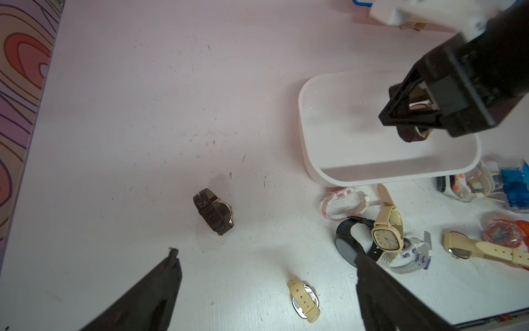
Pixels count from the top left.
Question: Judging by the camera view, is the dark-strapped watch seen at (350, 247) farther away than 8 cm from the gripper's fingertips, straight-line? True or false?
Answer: True.

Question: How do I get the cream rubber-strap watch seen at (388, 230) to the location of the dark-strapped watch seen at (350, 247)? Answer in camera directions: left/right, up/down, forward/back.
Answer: Left 5.3 cm / down 1.8 cm / back 0.6 cm.

